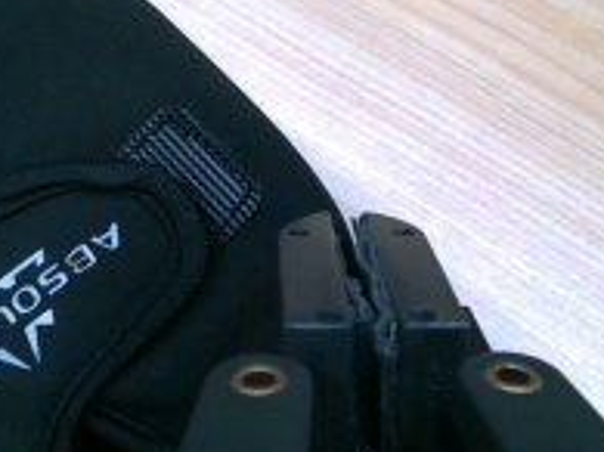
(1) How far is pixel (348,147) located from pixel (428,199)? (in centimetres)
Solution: 2.9 cm.
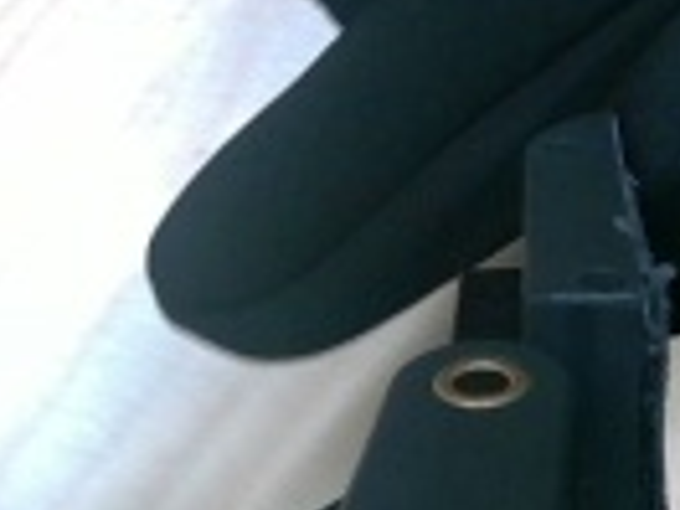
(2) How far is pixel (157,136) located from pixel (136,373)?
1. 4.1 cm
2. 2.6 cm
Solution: 1
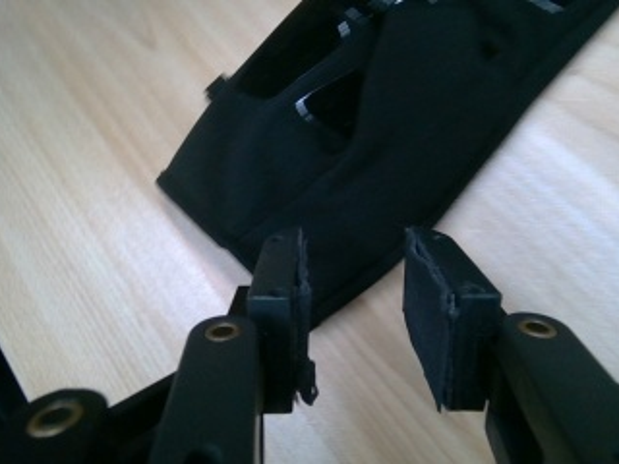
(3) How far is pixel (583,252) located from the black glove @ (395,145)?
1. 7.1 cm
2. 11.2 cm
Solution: 1
